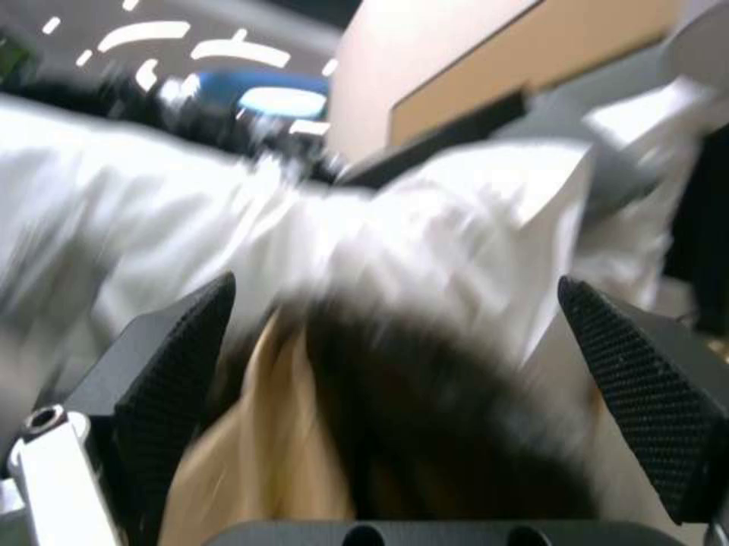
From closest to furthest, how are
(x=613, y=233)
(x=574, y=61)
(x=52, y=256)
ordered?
(x=52, y=256)
(x=613, y=233)
(x=574, y=61)

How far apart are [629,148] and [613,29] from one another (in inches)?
15.28

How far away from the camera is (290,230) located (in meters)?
0.40

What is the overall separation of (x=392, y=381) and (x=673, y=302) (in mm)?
568

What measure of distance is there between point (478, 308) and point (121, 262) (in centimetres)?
37.6

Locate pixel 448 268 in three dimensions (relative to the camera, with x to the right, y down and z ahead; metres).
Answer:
(0.097, -0.004, 0.433)

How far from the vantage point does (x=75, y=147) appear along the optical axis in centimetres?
37.6

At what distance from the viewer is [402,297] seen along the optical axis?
414 millimetres

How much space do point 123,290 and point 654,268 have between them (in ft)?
2.54

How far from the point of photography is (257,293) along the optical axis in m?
0.38

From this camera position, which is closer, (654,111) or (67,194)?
(67,194)

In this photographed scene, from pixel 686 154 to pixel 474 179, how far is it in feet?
1.64

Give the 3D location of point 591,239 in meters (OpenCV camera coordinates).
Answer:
(0.373, -0.041, 0.609)

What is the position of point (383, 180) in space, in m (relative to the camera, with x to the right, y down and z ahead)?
(0.025, -0.099, 0.530)

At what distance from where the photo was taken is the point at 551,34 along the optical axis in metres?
1.09

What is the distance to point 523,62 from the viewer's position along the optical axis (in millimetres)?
1199

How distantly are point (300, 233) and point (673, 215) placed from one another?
28.31 inches

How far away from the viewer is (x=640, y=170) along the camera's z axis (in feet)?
1.90

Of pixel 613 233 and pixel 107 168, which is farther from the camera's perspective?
pixel 613 233

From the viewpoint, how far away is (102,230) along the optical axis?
360 millimetres

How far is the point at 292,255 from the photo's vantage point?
0.40 meters

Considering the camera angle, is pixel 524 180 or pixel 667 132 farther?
pixel 667 132

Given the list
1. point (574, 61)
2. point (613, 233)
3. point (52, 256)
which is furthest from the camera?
point (574, 61)
